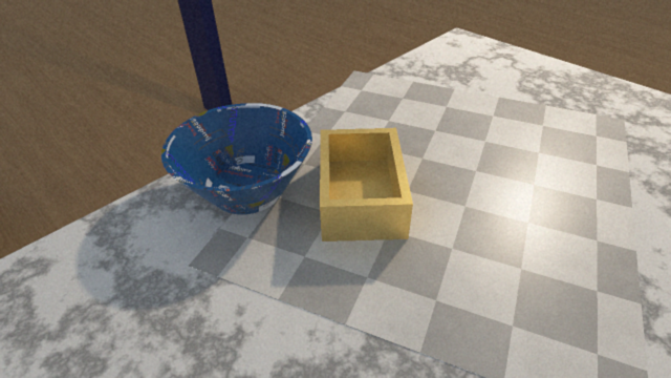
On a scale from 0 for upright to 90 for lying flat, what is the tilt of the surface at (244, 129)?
29 deg

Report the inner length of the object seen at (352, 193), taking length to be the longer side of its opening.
91 mm

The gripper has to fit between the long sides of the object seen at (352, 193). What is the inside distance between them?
57 mm

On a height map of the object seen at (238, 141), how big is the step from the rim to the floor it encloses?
49 mm

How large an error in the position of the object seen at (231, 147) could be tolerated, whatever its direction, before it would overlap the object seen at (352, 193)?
13 mm

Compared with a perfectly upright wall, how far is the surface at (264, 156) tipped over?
30 deg

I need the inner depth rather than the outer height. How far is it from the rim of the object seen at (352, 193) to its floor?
33 mm

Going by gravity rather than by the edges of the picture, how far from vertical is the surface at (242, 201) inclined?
29 deg

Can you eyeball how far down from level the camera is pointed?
42 deg

